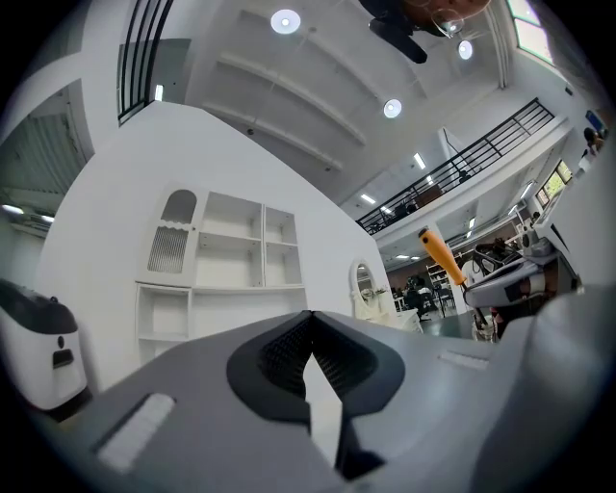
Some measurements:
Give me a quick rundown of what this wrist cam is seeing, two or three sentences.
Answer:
The camera looks past a dark gripper into a large, bright indoor space with white walls and a high ceiling. A white shelving unit stands against the wall on the left, and a tool with an orange handle is on the right. Behind that are a railed upper level and a cluttered work area.
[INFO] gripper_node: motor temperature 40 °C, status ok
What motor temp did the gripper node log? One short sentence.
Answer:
The gripper node logged a motor temperature of 40 °C.
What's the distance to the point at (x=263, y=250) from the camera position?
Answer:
Somewhere near 0.89 metres.
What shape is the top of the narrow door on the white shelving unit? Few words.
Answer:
Rounded arch
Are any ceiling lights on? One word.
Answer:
Yes
